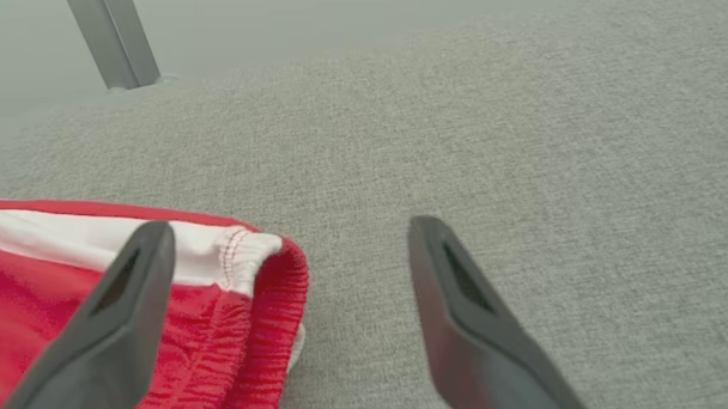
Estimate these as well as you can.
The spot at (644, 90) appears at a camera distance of 11 inches.
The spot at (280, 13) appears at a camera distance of 26 inches.
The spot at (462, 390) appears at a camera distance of 3 inches.
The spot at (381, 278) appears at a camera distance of 8 inches.
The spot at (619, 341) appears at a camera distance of 7 inches.
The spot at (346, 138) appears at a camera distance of 11 inches.
